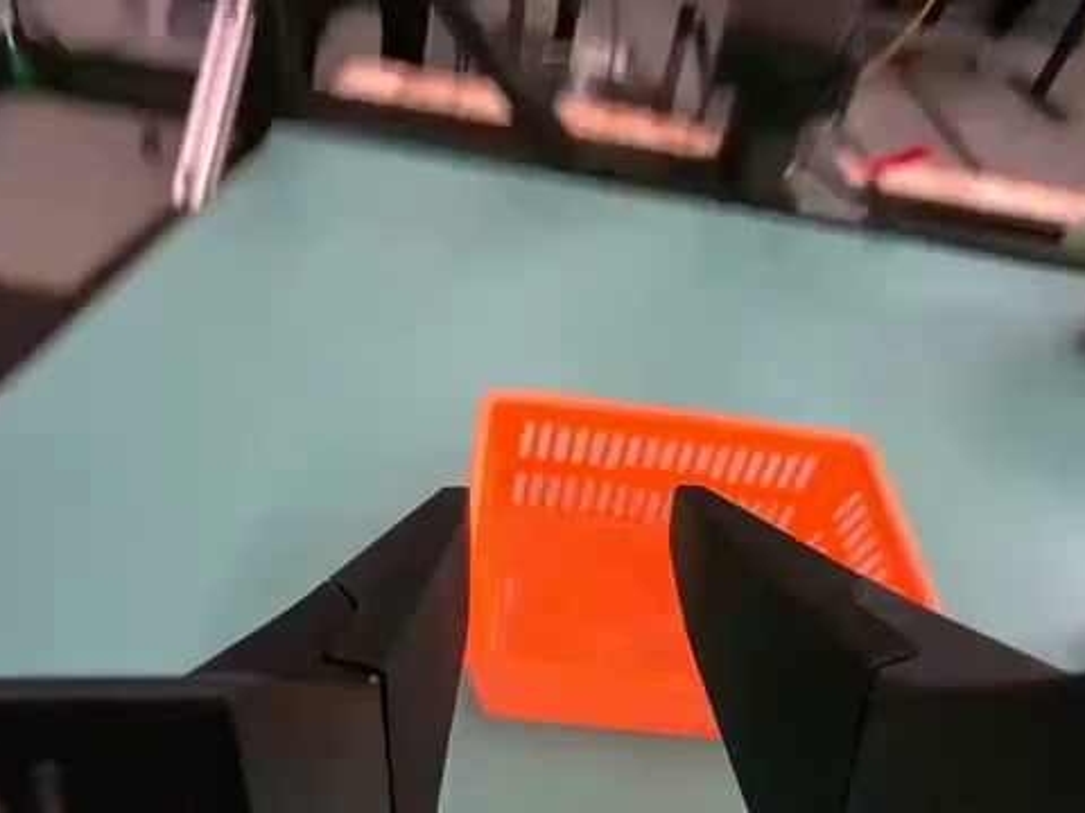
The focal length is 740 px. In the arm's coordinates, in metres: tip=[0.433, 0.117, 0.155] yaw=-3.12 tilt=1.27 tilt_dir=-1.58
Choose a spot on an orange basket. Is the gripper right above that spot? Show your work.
Orange basket: pixel (557, 565)
Where the gripper would land: below the picture
Gap right in the picture ≈ 0.018 m
Gap up in the picture ≈ 0.112 m
Picture right, in the arm's axes = (cos(yaw), sin(yaw)) = (cos(-3.12), sin(-3.12)) = (-1.000, -0.022)
Picture up, in the arm's axes = (-sin(yaw), cos(yaw)) = (0.022, -1.000)
Move = gap right × picture right + gap up × picture up = 0.018 × (-1.000, -0.022) + 0.112 × (0.022, -1.000) = (-0.016, -0.112) m
New position = tip + move = (0.433, 0.117) + (-0.016, -0.112) = (0.417, 0.005) m
Distance to move = √((-0.016)² + (-0.112)²) = 0.113 m
Lined up (within 0.02 m)? 0.113 ≥ 0.02, so no
